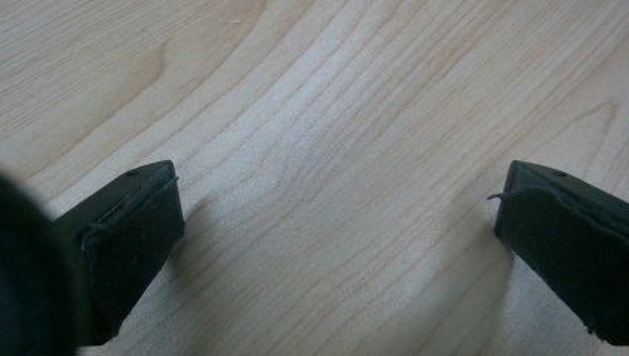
the point at (178, 341) vs the point at (392, 80) closest: The point at (178, 341)
the point at (396, 306) distance to camera: 91 millimeters
farthest of the point at (119, 49) and the point at (557, 307): The point at (119, 49)
distance between the point at (379, 181) and the point at (396, 306): 38 millimeters
the point at (379, 181) depth (from camera): 106 millimeters
